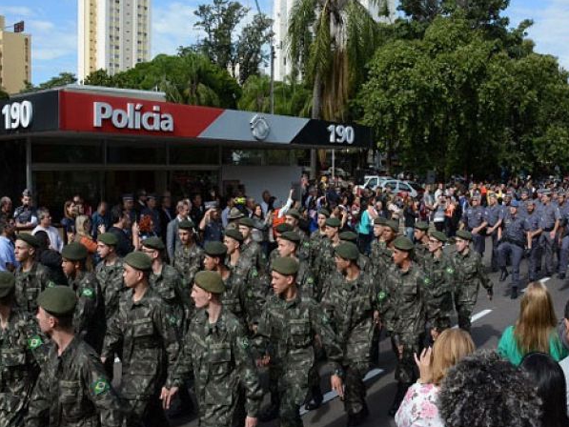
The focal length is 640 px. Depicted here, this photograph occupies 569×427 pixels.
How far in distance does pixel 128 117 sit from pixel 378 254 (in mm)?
6530

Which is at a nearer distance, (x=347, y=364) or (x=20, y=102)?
(x=347, y=364)

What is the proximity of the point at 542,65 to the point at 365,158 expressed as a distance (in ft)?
49.2

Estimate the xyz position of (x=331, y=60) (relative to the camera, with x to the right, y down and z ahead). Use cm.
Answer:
(173, -567, 2370)

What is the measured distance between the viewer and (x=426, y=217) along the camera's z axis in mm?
21504

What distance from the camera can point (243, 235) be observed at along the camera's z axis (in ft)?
27.7

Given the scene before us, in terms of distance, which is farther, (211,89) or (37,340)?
(211,89)

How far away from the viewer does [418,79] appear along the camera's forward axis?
86.8 ft

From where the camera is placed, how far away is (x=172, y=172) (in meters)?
17.5

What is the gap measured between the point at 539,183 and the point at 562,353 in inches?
1439

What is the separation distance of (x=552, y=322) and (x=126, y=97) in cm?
1122

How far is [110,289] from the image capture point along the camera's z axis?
6.49m

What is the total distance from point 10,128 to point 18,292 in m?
7.17

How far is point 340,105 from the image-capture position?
24.4 metres

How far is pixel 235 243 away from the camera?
7.89 m

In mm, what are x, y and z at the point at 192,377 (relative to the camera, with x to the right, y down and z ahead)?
(-751, 1338, 5239)

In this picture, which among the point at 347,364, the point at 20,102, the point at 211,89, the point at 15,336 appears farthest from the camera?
the point at 211,89

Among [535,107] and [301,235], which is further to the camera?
[535,107]

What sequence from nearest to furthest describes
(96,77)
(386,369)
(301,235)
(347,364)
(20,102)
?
(347,364)
(386,369)
(301,235)
(20,102)
(96,77)

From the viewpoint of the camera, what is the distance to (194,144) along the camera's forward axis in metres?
17.8

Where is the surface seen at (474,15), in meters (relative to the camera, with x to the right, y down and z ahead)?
(11.01, -11.48, 36.81)

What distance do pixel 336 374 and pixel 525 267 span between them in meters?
12.3

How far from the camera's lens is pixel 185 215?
10743 millimetres
